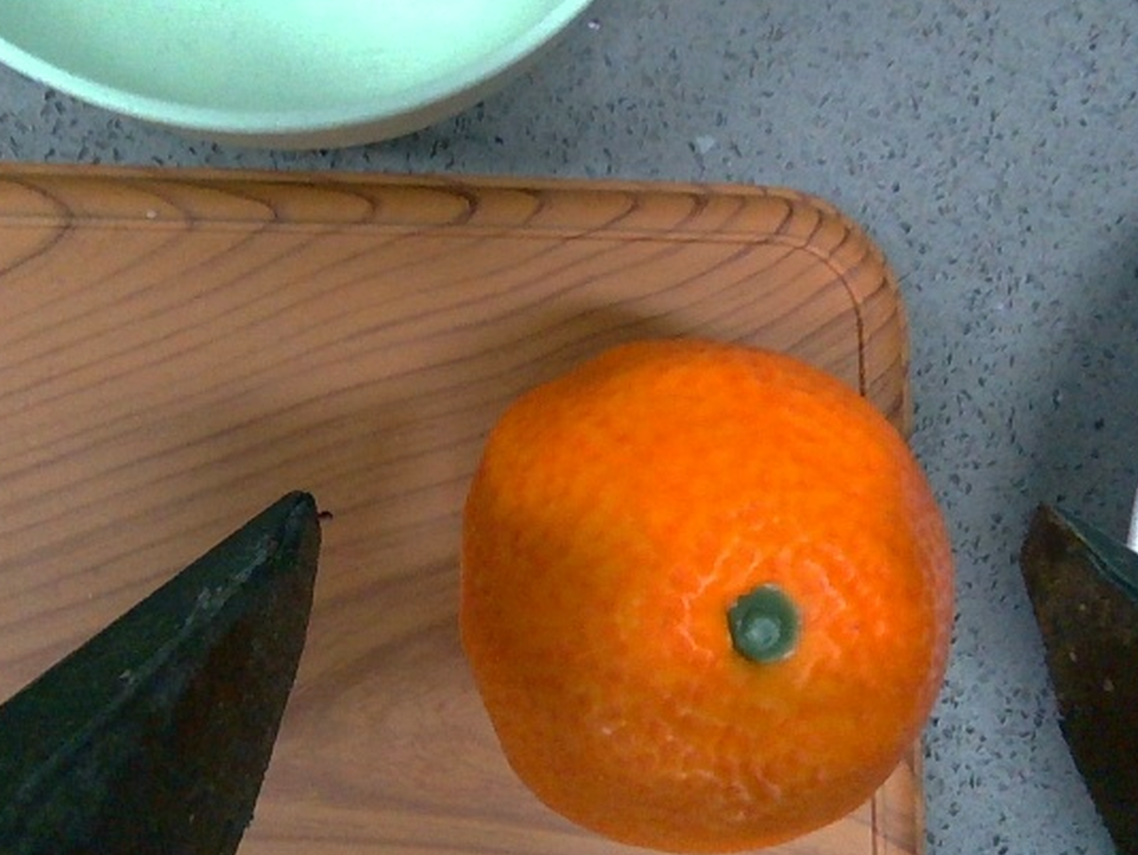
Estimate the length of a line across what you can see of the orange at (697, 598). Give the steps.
Actual size ≈ 6.1 cm
Edges: (461, 598), (938, 598)
Apparent size = 938 - 461 = 477 px
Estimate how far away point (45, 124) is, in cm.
17.2
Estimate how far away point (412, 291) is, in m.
0.166
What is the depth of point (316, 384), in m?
0.163
